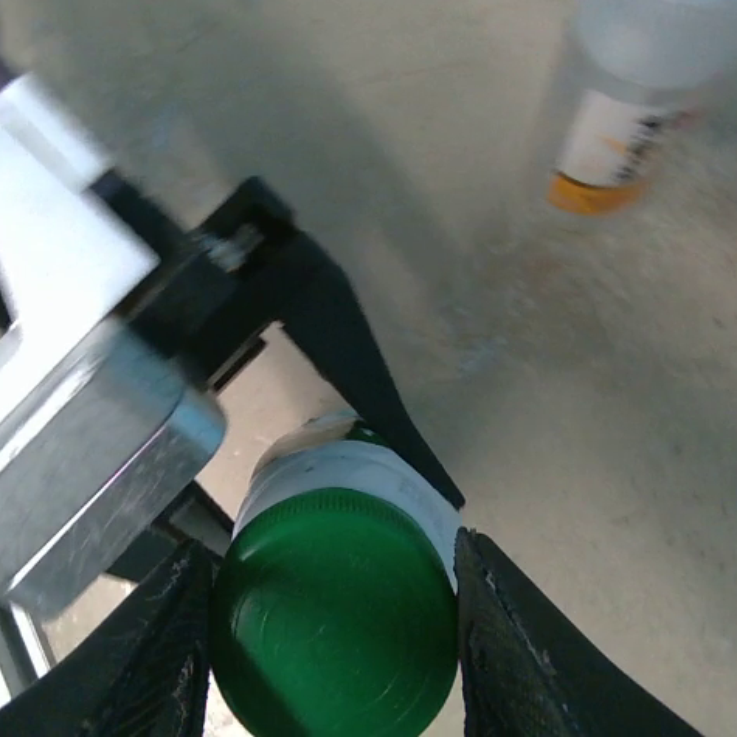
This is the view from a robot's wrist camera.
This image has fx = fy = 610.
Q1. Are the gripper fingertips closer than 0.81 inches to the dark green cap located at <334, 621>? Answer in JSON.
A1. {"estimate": true}

